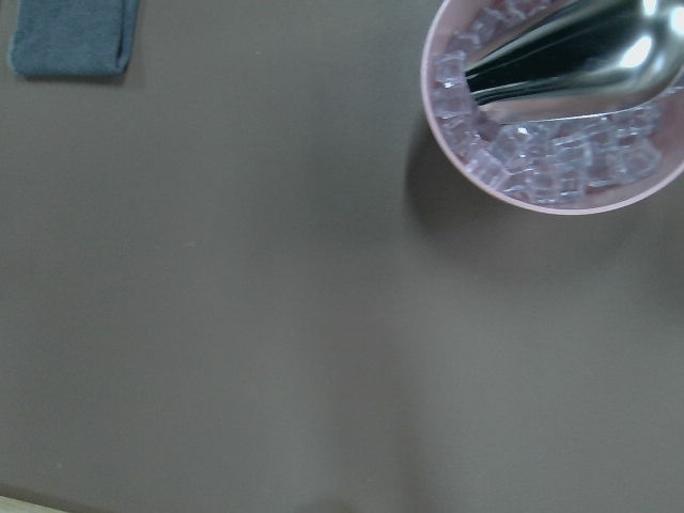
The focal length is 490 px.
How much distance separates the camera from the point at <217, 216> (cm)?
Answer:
Close to 47.0 centimeters.
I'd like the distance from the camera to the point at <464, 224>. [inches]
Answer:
I'd estimate 17.3 inches.
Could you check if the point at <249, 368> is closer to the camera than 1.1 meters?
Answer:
Yep.
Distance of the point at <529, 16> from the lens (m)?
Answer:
I'd say 0.390 meters.
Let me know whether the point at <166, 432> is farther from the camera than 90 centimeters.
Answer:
Nope.
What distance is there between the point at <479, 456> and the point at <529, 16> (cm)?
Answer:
That's roughly 36.6 centimeters.
